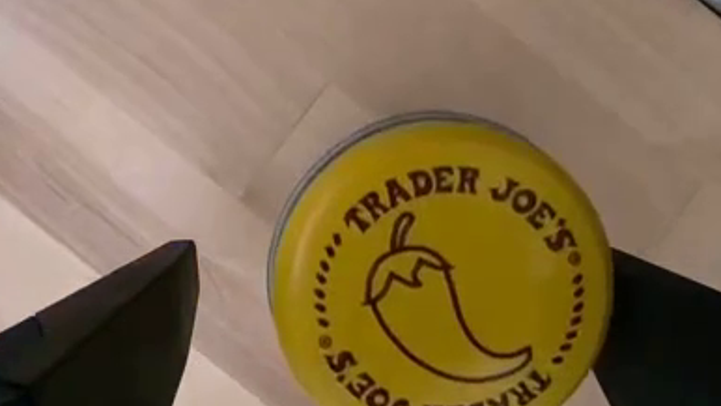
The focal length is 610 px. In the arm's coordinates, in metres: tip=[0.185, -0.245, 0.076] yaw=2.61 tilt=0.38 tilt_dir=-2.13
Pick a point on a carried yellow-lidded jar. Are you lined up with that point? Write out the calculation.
Carried yellow-lidded jar: at (441, 292)
Where the gripper would land: (380, 276)
Gap right in the image ≈ 0.006 m
Gap up in the image ≈ 0.001 m
Image right, in the arm's axes = (cos(yaw), sin(yaw)) = (cos(2.61), sin(2.61)) = (-0.862, 0.507)
Image up, in the arm's axes = (-sin(yaw), cos(yaw)) = (-0.507, -0.862)
Move = gap right × image right + gap up × image up = 0.006 × (-0.862, 0.507) + 0.001 × (-0.507, -0.862) = (-0.006, 0.002) m
Target = tip + move = (0.185, -0.245) + (-0.006, 0.002) = (0.179, -0.243) m
Length of the move = √((-0.006)² + 0.002²) = 0.006 m
Lined up (within 0.02 m)? 0.006 < 0.02, so yes
